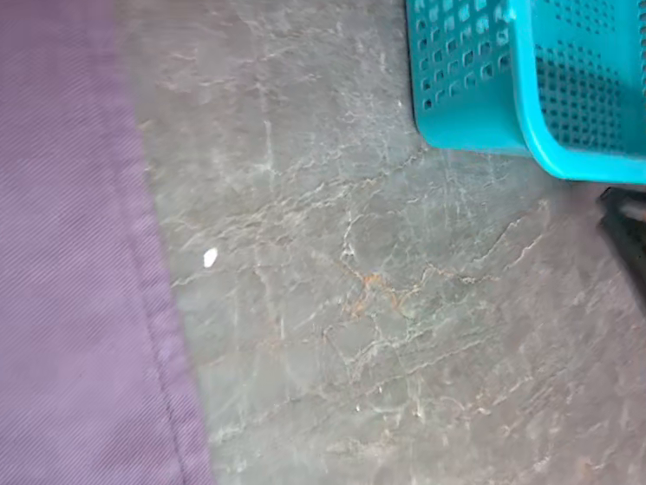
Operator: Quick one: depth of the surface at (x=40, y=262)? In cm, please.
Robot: 23.1 centimeters.
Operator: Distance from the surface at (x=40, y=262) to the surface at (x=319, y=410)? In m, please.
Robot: 0.143 meters.
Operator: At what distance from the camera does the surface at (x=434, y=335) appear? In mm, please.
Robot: 351 millimeters.
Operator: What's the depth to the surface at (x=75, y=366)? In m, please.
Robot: 0.235 meters.
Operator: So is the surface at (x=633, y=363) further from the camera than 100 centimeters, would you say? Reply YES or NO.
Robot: NO.
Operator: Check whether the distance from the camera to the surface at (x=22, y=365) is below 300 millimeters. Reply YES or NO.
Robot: YES.
